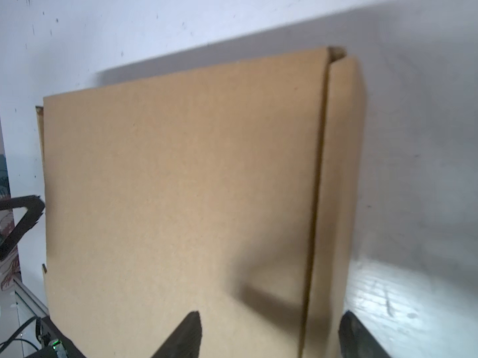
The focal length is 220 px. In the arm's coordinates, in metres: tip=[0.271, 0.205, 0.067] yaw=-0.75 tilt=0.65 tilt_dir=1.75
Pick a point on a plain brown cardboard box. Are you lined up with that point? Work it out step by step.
Plain brown cardboard box: at (202, 166)
Going straight down, the gripper lands at: (276, 314)
Gap right in the image ≈ -0.038 m
Gap up in the image ≈ 0.061 m
Image right, in the arm's axes = (cos(yaw), sin(yaw)) = (cos(-0.75), sin(-0.75)) = (0.732, -0.682)
Image up, in the arm's axes = (-sin(yaw), cos(yaw)) = (0.682, 0.732)
Move = gap right × image right + gap up × image up = -0.038 × (0.732, -0.682) + 0.061 × (0.682, 0.732) = (0.014, 0.071) m
New position = tip + move = (0.271, 0.205) + (0.014, 0.071) = (0.285, 0.276) m
Length of the move = √(0.014² + 0.071²) = 0.072 m
Lined up (within 0.02 m)? 0.072 ≥ 0.02, so no
